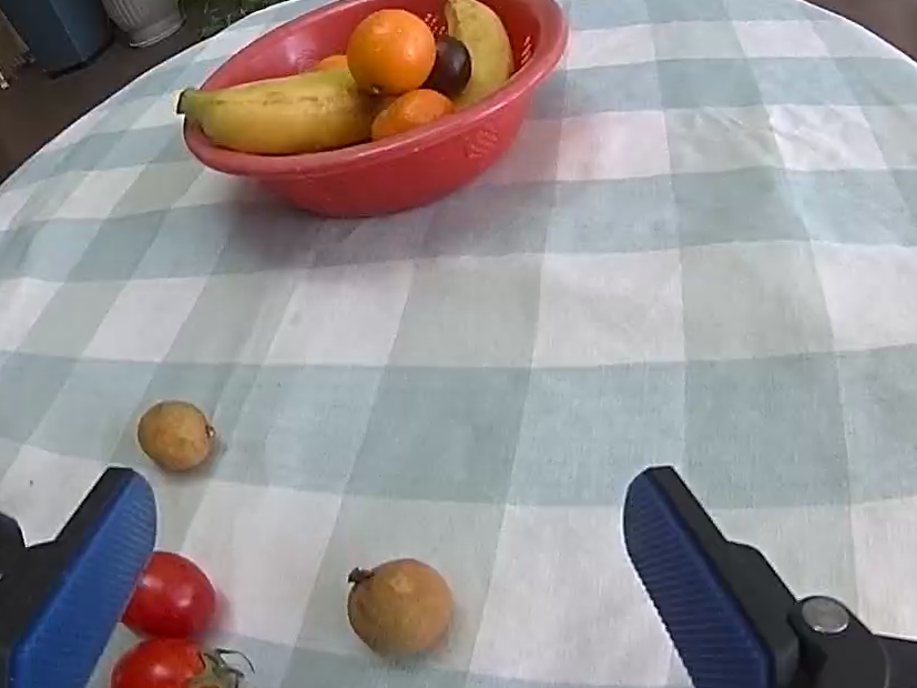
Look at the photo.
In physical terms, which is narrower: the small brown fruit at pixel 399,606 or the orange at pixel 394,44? small brown fruit
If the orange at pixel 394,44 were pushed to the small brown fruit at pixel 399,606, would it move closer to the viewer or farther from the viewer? closer
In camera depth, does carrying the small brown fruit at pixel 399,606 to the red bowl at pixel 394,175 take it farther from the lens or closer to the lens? farther
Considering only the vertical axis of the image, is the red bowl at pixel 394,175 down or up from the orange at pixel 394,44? down
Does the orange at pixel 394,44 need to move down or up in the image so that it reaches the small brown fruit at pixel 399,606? down
